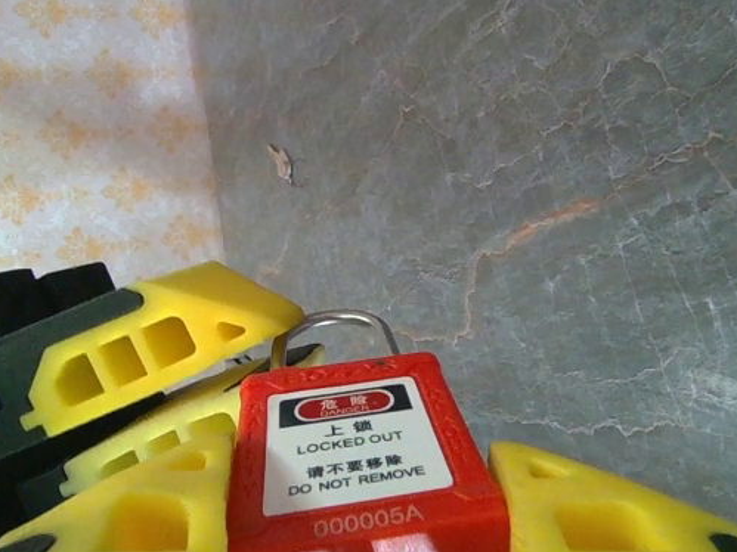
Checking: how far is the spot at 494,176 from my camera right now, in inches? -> 10 in
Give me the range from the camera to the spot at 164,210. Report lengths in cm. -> 75 cm
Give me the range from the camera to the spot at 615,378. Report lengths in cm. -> 22 cm
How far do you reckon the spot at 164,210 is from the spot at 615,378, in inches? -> 26 in
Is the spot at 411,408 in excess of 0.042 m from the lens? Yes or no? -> yes
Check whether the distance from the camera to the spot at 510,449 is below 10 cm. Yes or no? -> yes
